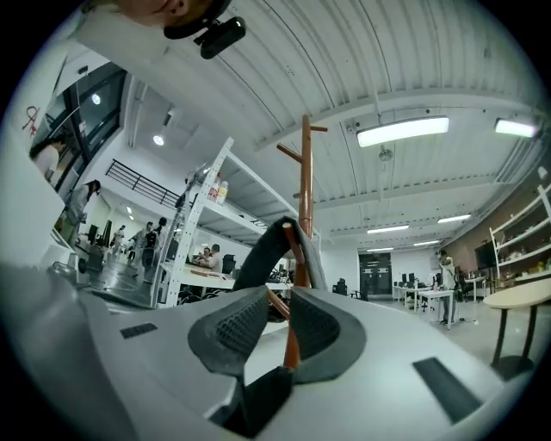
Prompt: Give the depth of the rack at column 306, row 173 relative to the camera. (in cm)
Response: 32.6 cm

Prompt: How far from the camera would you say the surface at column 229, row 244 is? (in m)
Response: 3.804 m

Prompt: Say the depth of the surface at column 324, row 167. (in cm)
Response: 212.9 cm

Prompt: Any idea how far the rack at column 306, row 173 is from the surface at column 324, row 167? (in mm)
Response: 2120 mm

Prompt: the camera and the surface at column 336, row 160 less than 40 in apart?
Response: no

